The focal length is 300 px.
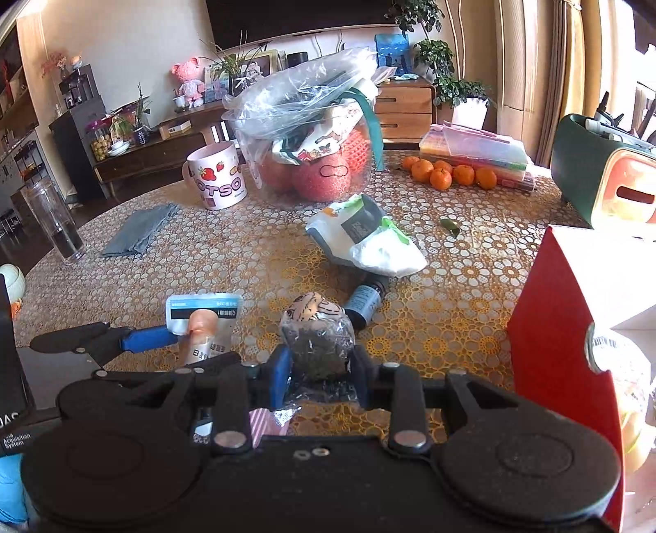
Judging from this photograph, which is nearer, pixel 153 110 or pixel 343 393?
pixel 343 393

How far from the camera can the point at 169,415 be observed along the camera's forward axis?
6.1cm

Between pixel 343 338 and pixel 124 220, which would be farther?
pixel 124 220

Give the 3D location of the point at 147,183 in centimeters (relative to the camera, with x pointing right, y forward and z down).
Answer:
(-134.0, 200.3, -74.0)

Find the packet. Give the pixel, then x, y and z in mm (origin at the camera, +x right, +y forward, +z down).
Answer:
(205, 304), at (-94, 234, 19)

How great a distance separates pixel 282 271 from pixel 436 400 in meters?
0.27

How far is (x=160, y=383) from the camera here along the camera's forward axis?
0.255 ft

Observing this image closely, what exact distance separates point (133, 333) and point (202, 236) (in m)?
0.24

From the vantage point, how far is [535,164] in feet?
4.16

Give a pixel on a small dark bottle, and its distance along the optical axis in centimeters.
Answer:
(365, 301), 25.6 centimeters

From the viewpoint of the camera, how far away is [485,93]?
1235mm

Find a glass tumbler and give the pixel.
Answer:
(53, 221)

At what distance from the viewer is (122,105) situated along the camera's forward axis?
1.79 metres

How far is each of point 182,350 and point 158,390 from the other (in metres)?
0.17

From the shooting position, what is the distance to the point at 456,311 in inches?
10.27

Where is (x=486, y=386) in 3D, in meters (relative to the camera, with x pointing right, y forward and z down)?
(0.048, 0.076, 0.031)

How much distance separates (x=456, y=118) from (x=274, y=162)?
137.3cm

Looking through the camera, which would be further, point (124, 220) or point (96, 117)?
point (96, 117)

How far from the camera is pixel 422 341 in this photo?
9.61 inches

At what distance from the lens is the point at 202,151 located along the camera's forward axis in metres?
0.46
